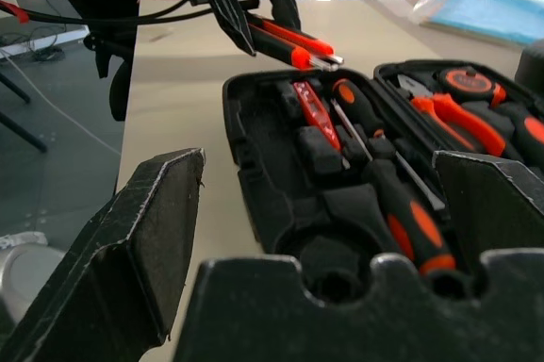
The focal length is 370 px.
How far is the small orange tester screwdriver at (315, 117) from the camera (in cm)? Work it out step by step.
Actual size ≈ 1.8 cm
Opposite edges: (307, 122), (327, 112)
Apparent size = √((327 − 307)² + (122 − 112)²) = 22 px
Distance from the camera = focal length × actual size ÷ apparent size = 370 × 1.8 ÷ 22 = 30.3 cm
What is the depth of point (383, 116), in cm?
30.7
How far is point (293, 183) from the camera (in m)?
0.253
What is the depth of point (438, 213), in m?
0.227
